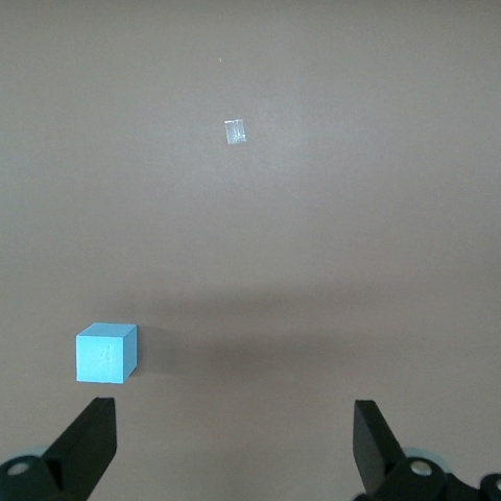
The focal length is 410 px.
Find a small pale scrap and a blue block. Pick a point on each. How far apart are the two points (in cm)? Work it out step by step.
Small pale scrap: pixel (234, 125), depth ~ 52.3 cm
Blue block: pixel (106, 347), depth ~ 50.8 cm
Offset in the image plane ~ 32.5 cm
Depth offset = 52.3 - 50.8 = 1.5 cm
Distance = sqrt(offset in the image plane**2 + depth offset**2) = sqrt(32.5**2 + 1.5**2) = 32.5 cm
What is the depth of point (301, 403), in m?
0.581
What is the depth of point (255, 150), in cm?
52.8
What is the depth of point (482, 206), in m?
0.540
